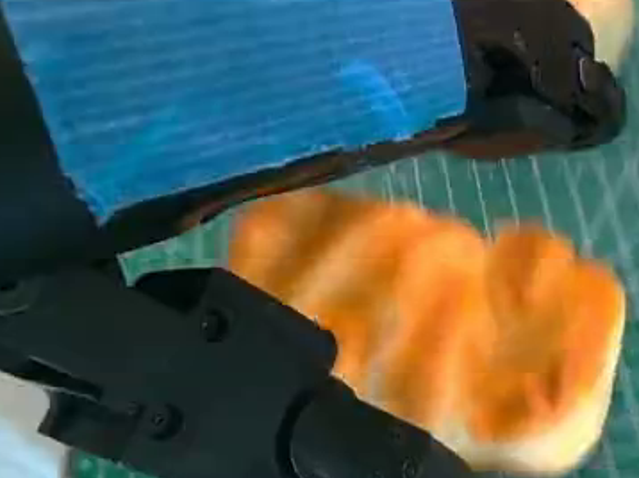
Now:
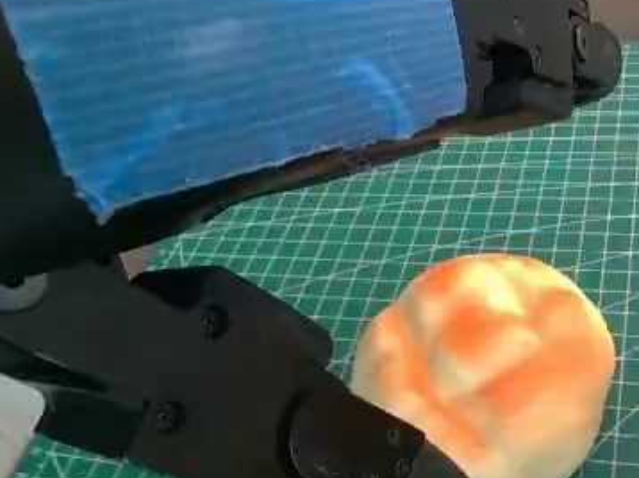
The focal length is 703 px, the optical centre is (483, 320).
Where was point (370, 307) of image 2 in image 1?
hidden
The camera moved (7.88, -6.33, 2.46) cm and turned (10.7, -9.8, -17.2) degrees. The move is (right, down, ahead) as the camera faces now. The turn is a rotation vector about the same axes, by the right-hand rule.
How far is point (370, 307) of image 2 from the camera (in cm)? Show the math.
Match in image 1: hidden, so can't triangulate
Depth ~ 27.2 cm
